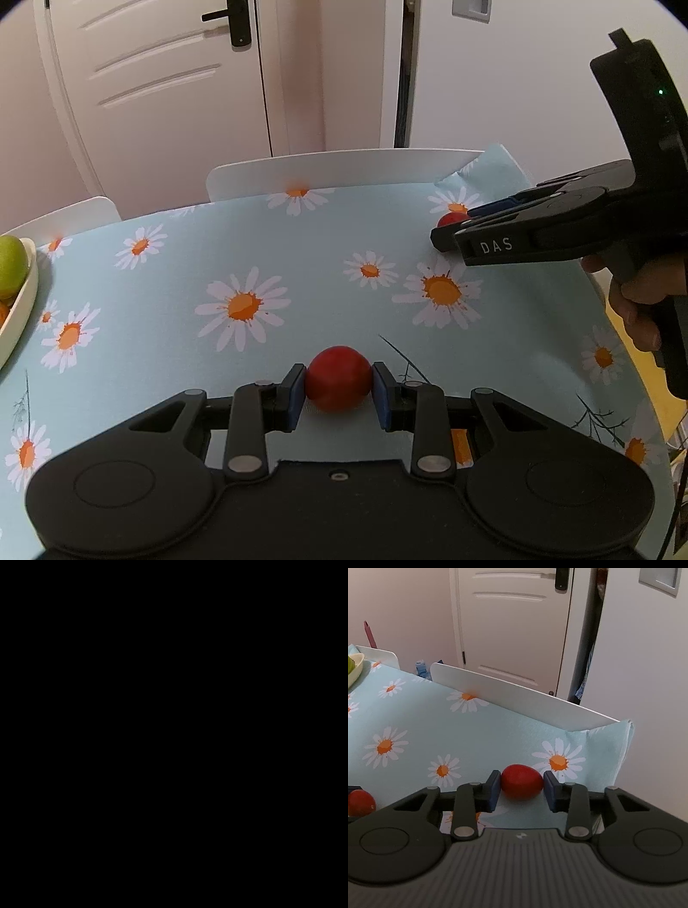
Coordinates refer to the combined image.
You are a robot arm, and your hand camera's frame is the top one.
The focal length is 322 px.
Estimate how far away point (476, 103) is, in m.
0.299
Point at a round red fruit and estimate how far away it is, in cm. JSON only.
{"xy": [339, 377], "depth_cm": 13.8}
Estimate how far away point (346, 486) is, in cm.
5.5
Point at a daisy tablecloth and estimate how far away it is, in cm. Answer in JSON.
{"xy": [241, 259], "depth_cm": 23.3}
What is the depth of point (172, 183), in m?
1.111
